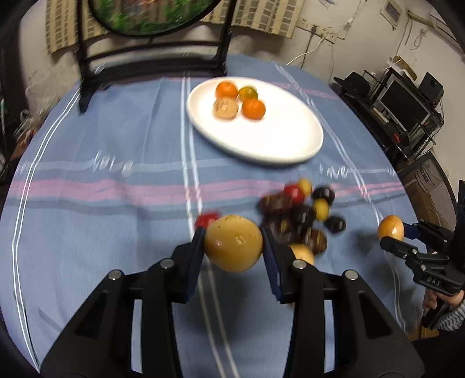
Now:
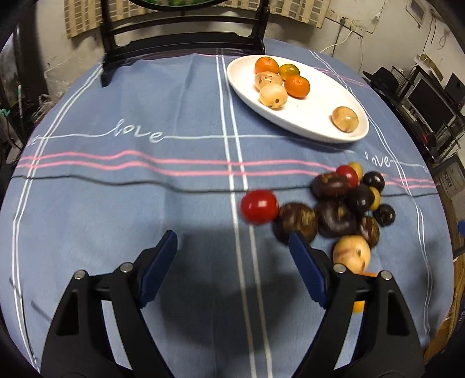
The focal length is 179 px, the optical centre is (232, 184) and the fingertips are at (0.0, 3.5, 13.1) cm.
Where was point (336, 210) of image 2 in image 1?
[278, 225]
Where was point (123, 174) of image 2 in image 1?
[102, 199]
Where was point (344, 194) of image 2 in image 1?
[286, 211]
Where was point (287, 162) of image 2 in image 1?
[237, 185]
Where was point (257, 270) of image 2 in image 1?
[212, 276]
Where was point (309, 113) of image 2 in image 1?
[264, 135]
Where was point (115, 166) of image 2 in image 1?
[95, 192]
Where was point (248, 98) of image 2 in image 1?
[203, 128]
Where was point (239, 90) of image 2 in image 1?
[196, 120]
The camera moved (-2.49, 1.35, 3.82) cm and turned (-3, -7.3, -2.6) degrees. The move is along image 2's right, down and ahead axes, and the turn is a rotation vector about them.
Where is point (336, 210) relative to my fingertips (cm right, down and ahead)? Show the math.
Match in image 1: (278, 225)
Lens distortion: too large to triangulate
Depth: about 15.0 cm
Right of the camera: about 10.0 cm
Down from the camera: about 2.5 cm
From the fingertips = (right, down, depth) - fingertips = (10.0, 2.5, 15.0) - (0.0, 3.5, 13.1) = (10.0, -1.0, 1.9) cm
Is that point where the fingertips would close? no
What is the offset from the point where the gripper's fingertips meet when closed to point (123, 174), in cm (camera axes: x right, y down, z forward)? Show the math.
Match in image 1: (102, 199)
Lens distortion: too large to triangulate
Depth: about 15.6 cm
Right of the camera: about -10.9 cm
Down from the camera: about -1.0 cm
From the fingertips = (right, down, depth) - fingertips = (-10.9, -1.0, 15.6) - (0.0, 3.5, 13.1) = (-10.9, -4.5, 2.5) cm
Is that point where the fingertips would close? no
